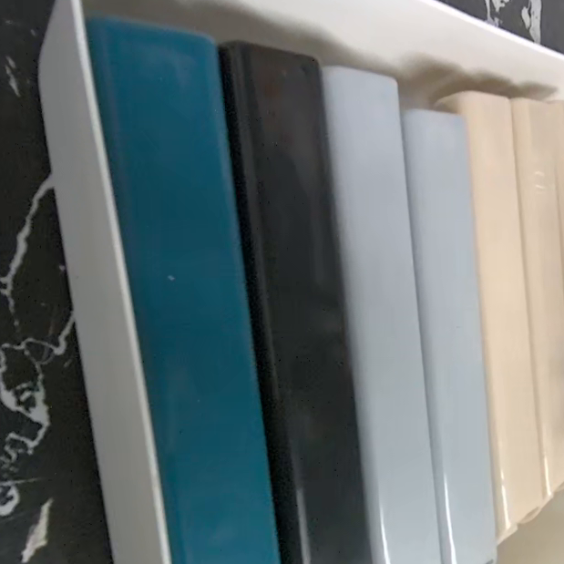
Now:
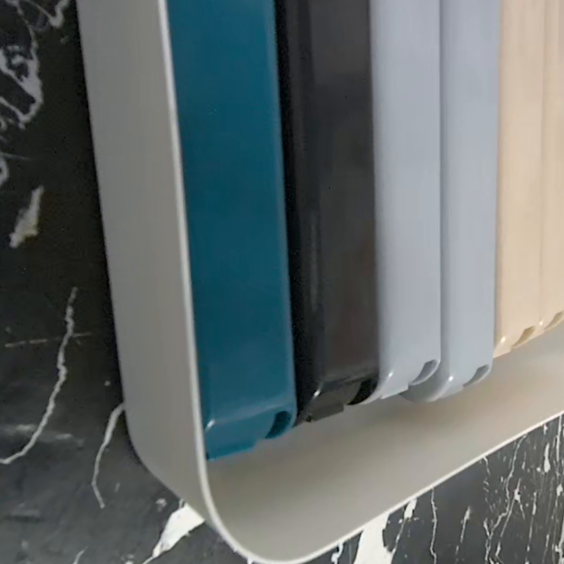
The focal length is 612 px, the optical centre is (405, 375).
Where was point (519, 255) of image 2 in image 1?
[515, 448]
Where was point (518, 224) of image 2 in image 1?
[512, 420]
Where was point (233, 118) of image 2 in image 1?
[216, 441]
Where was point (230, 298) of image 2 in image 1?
out of view
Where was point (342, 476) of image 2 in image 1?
out of view
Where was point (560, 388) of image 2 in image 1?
out of view
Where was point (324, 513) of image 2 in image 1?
out of view
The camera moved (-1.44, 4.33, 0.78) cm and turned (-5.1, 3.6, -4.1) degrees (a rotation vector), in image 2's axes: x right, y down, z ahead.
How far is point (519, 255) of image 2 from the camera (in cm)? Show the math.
Match in image 1: (515, 448)
Lens distortion: small, but non-square pixels can throw off triangulation
Depth by eye ≈ 19.9 cm
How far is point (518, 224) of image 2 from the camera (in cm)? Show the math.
Match in image 1: (512, 420)
Lens distortion: small, but non-square pixels can throw off triangulation
Depth by eye ≈ 19.7 cm
